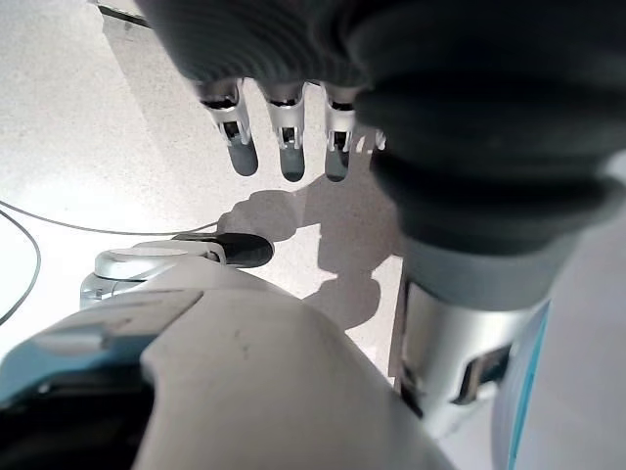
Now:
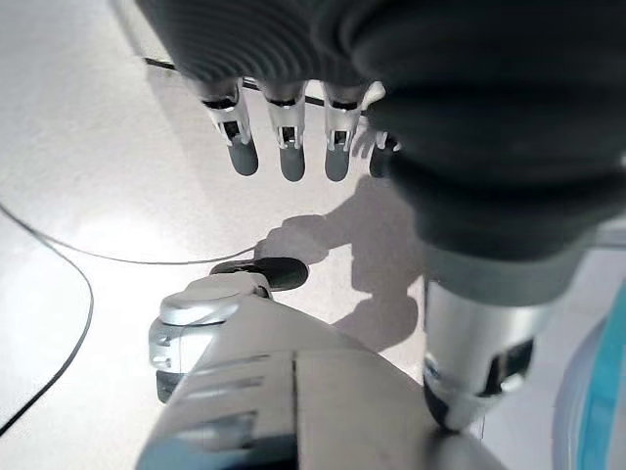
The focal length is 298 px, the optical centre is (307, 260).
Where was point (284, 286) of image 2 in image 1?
[247, 263]
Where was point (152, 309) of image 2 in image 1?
hidden
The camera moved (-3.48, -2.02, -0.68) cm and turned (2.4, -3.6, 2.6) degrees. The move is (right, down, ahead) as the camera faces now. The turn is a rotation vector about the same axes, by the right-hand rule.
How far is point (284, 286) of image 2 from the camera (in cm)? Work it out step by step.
Match in image 1: (247, 263)
Lens distortion: small
Corrected for the turn = (247, 263) rotated by (-2.4, 3.6, -2.6) degrees = (267, 278)
Disparity in x = 267 - 284 = -17 px
Pixels from centre = 267 - 307 = -40 px
Depth = (focal length · move right - pixels from centre · move ahead) / disparity = (298 · (-3.48) - (-40) · (-0.68)) / (-17) = (-1037.04 - 27.2) / (-17) = -1064.24 / (-17) = 62.6 cm
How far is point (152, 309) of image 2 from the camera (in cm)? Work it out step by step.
Match in image 1: hidden, so can't triangulate
Estimated depth ≈ 58.4 cm
